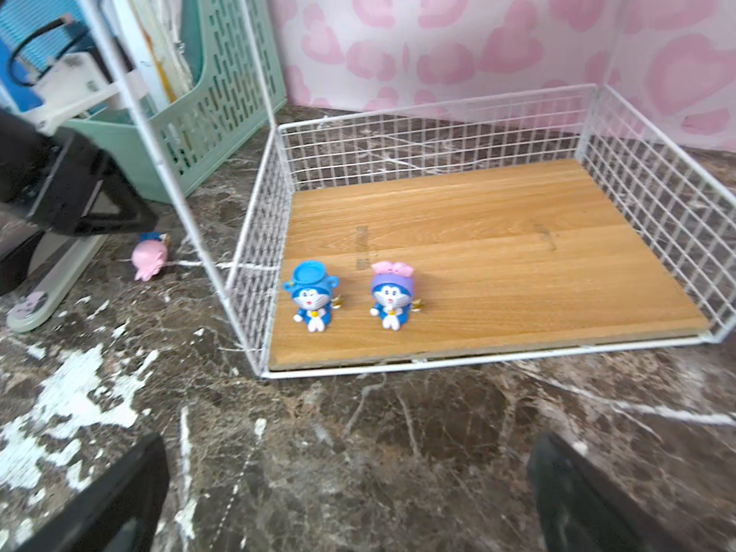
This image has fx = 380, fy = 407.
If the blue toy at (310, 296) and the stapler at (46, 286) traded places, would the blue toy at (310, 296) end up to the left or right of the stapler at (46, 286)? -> Left
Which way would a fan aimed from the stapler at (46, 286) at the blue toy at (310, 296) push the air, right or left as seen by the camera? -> Right
